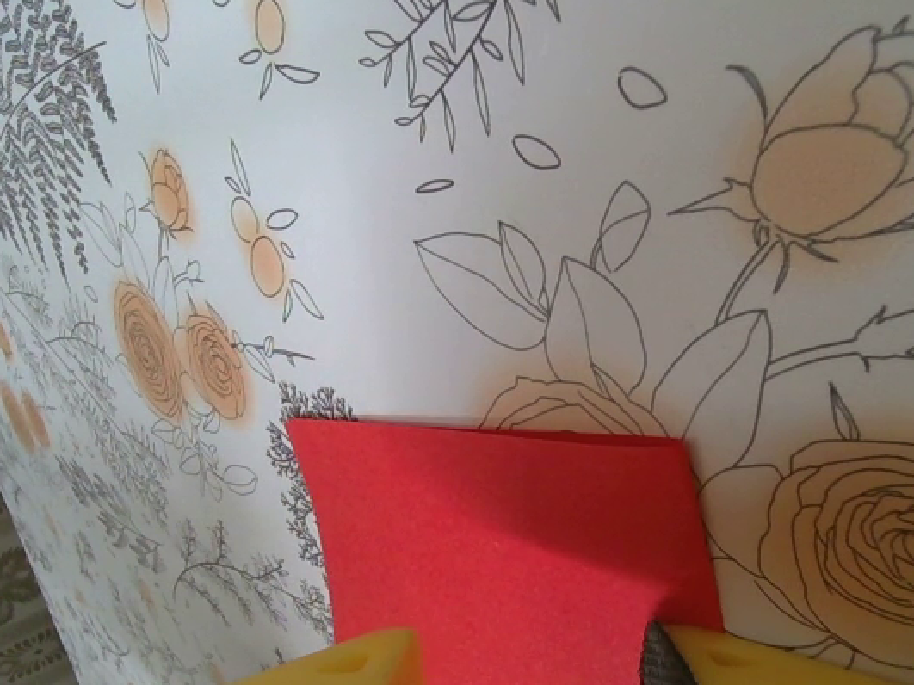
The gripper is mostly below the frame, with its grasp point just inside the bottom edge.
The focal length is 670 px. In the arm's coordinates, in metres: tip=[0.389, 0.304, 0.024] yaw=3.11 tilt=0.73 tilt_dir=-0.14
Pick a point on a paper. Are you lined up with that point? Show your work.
Paper: at (512, 537)
Where the gripper would land if lowered vertically: (583, 618)
Error right in the image ≈ -0.013 m
Error up in the image ≈ 0.010 m
Image right, in the arm's axes = (cos(yaw), sin(yaw)) = (cos(3.11), sin(3.11)) = (-1.000, 0.032)
Image up, in the arm's axes = (-sin(yaw), cos(yaw)) = (-0.032, -1.000)
Move = error right * image right + error up * image up = -0.013 * (-1.000, 0.032) + 0.010 * (-0.032, -1.000) = (0.013, -0.010) m
New position = tip + move = (0.389, 0.304) + (0.013, -0.010) = (0.402, 0.294) m
Distance to move = sqrt(0.013^2 + (-0.010)^2) = 0.016 m
Lined up (within 0.02 m)? 0.016 < 0.02, so yes
